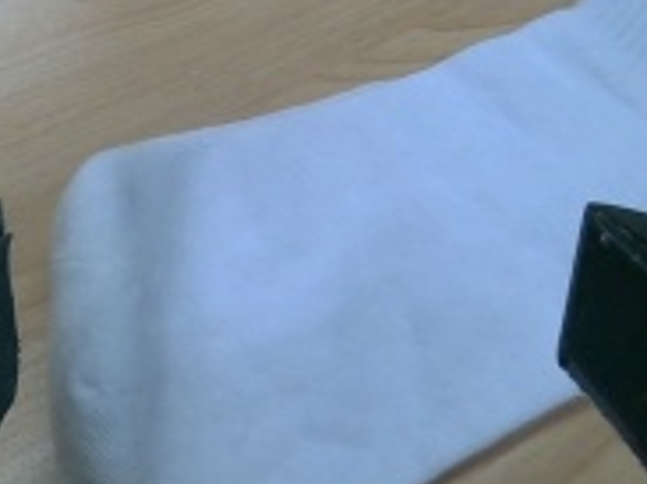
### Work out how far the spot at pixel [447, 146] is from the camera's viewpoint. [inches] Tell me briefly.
The depth of the spot at pixel [447, 146] is 6.9in.

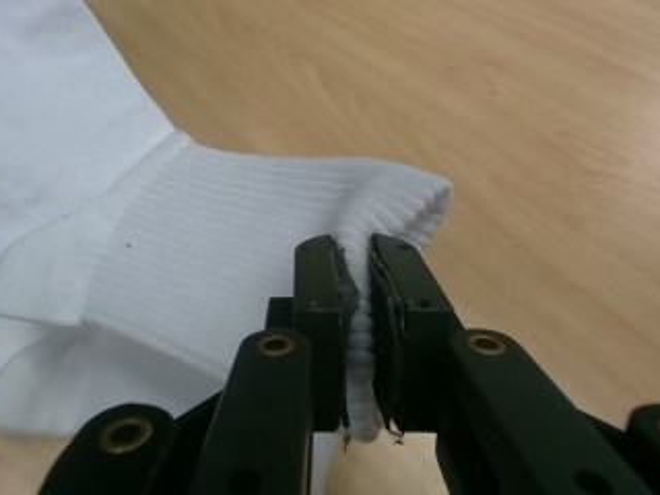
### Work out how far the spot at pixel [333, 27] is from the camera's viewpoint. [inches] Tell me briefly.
The depth of the spot at pixel [333, 27] is 10.9in.

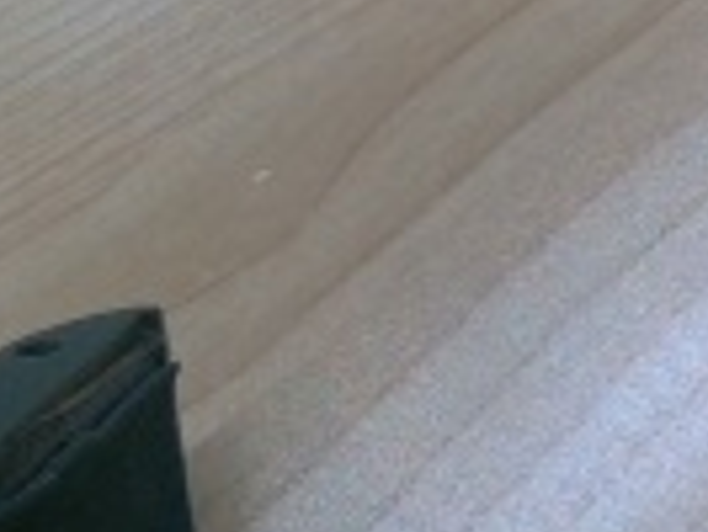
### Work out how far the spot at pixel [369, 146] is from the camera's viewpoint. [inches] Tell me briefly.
The depth of the spot at pixel [369, 146] is 4.9in.

